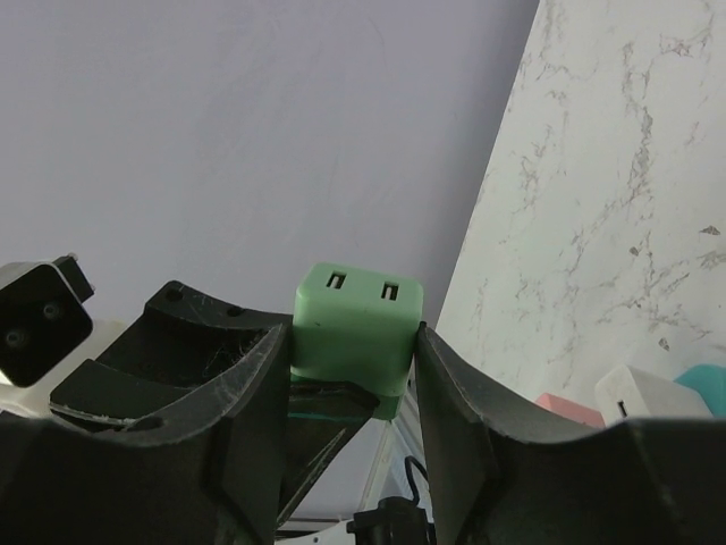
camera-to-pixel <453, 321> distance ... 65.0 centimetres.
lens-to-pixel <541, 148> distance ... 53.6 centimetres.
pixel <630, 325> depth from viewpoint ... 37.5 centimetres.
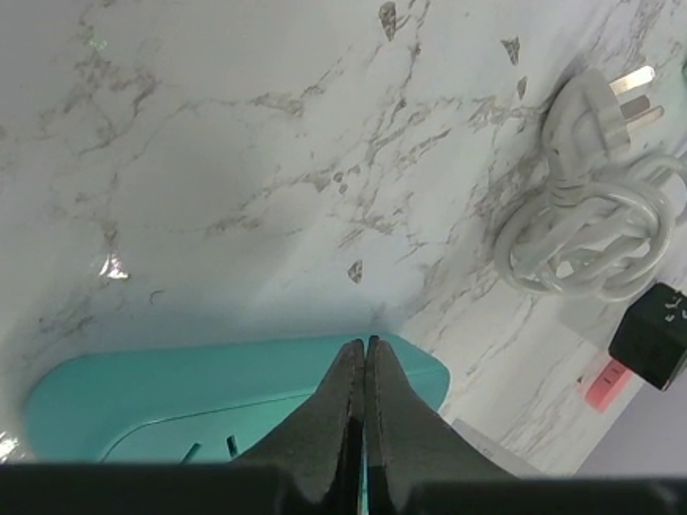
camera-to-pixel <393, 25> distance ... 16.5 centimetres.
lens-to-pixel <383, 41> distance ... 16.6 centimetres.
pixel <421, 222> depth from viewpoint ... 22.5 centimetres.
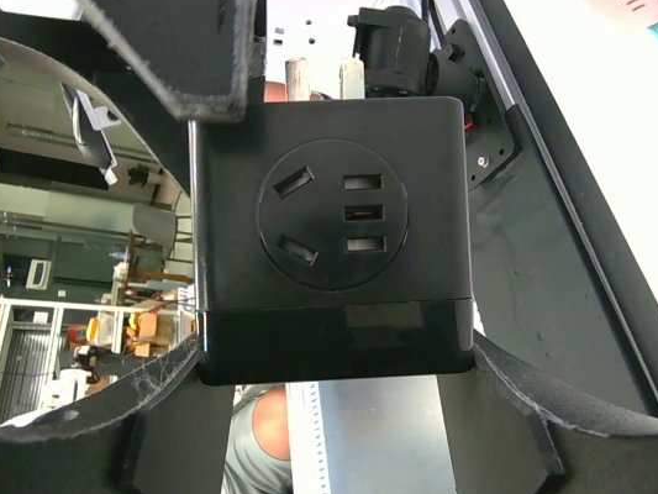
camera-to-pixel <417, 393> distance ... 52.0 centimetres.
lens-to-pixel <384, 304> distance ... 10.2 centimetres.
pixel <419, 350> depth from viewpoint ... 10.3 centimetres.
